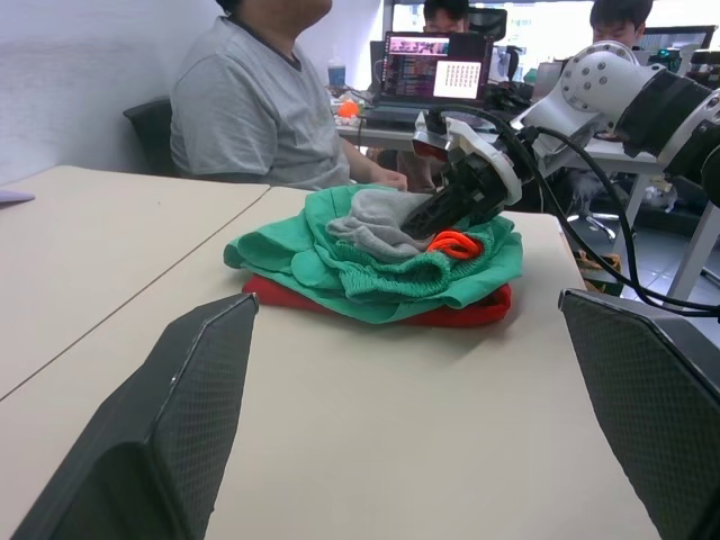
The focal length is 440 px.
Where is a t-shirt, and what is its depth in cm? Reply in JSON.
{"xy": [253, 120], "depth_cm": 78.7}
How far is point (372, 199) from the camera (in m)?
0.426
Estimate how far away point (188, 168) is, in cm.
80.1
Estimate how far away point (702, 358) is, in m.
0.064
